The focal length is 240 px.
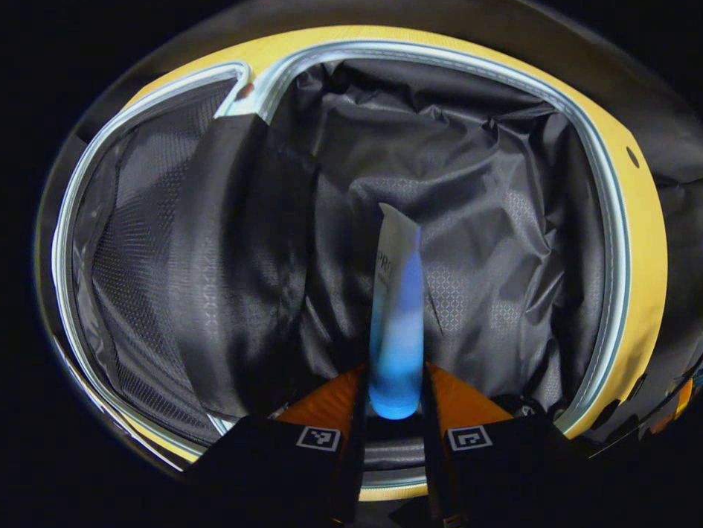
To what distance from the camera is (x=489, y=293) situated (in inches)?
5.52

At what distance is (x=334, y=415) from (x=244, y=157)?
131 mm

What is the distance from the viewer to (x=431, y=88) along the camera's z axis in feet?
0.39

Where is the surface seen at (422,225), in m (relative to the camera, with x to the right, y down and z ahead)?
(0.044, -0.028, 0.142)

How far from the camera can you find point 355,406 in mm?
88

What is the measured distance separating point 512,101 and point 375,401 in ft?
0.83

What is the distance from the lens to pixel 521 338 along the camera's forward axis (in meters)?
0.14

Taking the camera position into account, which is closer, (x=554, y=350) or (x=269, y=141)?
(x=269, y=141)

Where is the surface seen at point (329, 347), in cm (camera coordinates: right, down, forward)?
(-1.5, 5.9, 14.1)

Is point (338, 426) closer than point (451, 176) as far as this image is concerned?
Yes

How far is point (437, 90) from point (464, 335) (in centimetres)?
20.5

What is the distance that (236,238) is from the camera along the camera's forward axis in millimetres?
93

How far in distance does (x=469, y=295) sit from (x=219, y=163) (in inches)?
6.67

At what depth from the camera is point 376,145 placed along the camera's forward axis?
0.14 m

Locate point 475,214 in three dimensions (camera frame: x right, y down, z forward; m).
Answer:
(0.083, -0.039, 0.141)

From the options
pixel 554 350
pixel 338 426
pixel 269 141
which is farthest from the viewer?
pixel 554 350

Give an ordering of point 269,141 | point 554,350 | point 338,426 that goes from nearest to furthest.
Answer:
point 338,426
point 269,141
point 554,350

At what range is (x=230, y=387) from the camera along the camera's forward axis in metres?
0.09

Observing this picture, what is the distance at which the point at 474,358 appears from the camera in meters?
0.14

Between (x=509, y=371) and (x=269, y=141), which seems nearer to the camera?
(x=269, y=141)

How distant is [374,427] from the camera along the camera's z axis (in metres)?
0.13

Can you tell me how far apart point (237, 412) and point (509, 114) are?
29.2cm

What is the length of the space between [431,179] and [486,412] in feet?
0.51
